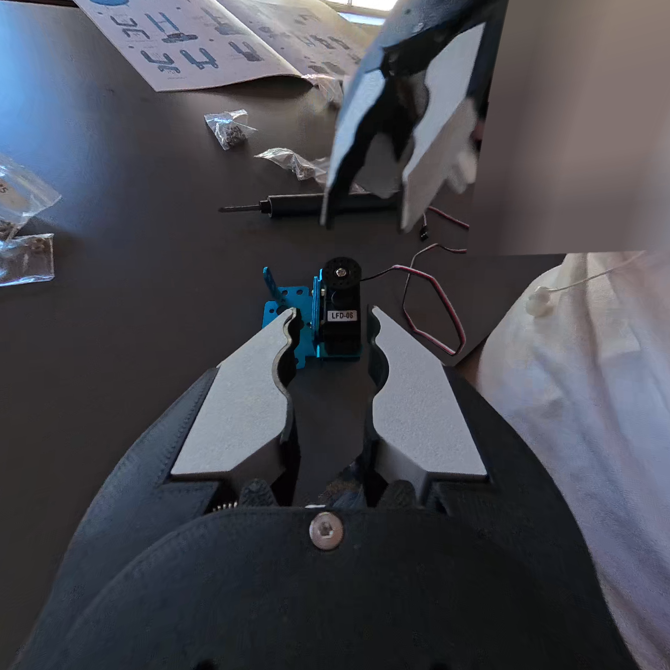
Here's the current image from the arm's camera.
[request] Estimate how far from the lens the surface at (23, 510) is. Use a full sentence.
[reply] In this image, the depth of the surface at (23, 510) is roughly 11.3 cm.
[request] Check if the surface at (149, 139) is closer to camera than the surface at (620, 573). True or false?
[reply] False.
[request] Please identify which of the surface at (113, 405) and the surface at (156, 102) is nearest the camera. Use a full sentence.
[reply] The surface at (113, 405) and the surface at (156, 102) differ in depth, and the closer of them is the surface at (113, 405).
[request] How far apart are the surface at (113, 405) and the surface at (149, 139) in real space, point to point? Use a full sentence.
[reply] The 3D distance between the surface at (113, 405) and the surface at (149, 139) comes to 23.9 cm.
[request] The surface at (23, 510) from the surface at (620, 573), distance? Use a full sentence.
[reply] Between the surface at (23, 510) and the surface at (620, 573), the distance is 26.9 cm.
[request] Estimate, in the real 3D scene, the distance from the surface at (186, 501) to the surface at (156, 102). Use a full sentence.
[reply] A straight line from the surface at (186, 501) to the surface at (156, 102) would be 37.2 cm long.
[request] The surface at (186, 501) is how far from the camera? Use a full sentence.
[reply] The surface at (186, 501) sits 5.8 cm from the camera.
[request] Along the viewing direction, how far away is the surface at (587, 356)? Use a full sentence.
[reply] The picture puts the surface at (587, 356) at a depth of 16.7 cm.
